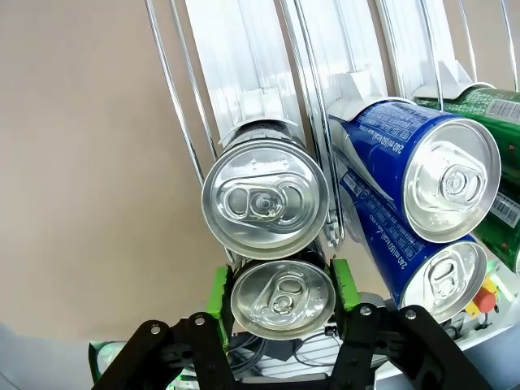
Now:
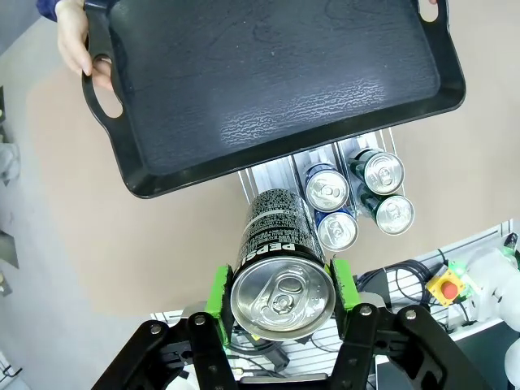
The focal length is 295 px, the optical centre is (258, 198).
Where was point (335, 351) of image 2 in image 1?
[322, 364]
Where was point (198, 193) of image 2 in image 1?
[107, 158]
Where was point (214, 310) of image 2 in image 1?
on the gripper
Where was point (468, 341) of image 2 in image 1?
[481, 348]
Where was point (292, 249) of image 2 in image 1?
moved
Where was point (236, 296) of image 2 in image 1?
moved
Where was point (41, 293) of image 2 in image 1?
out of view
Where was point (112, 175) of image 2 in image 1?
out of view
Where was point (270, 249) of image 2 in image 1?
moved
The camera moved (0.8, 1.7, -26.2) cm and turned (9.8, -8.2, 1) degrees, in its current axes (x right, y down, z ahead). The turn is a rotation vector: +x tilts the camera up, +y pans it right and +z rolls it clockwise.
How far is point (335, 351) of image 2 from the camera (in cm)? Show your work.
In image 1: (322, 364)
Lens distortion: too large to triangulate
Estimated depth ≈ 71.7 cm
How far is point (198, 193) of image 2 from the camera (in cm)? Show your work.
In image 1: (107, 158)
Lens distortion: too large to triangulate
Estimated depth ≈ 51.9 cm
